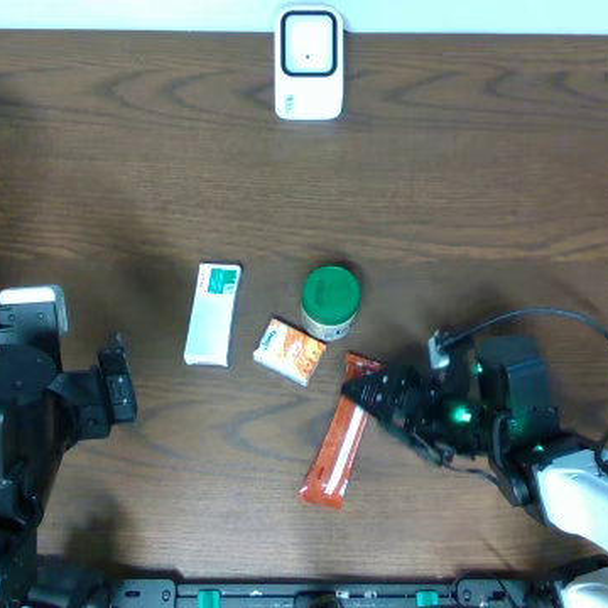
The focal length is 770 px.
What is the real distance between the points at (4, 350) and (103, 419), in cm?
13.3
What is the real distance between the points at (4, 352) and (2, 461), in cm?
7.2
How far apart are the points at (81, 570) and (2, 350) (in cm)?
30.5
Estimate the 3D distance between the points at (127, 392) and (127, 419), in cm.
2.8
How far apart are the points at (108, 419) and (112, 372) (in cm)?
3.7
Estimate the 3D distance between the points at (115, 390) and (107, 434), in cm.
3.5
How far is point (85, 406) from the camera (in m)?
0.600
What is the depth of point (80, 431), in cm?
61.3
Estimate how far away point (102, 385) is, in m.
0.590
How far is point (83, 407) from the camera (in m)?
0.601
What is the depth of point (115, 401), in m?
0.623
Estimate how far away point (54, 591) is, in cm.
68.1
